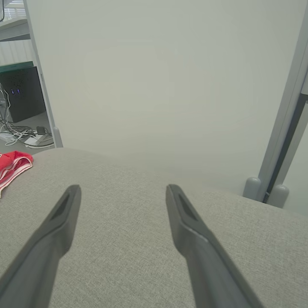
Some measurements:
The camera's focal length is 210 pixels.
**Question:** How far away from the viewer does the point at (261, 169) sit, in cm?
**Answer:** 67.1 cm

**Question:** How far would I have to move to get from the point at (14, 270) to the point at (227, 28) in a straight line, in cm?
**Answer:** 65.9 cm

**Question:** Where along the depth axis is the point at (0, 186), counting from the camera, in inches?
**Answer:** 15.0 in

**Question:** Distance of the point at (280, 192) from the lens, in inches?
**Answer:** 25.9 in

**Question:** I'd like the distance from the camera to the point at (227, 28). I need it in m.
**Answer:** 0.572 m

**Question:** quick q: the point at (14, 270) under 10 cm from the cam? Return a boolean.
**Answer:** true

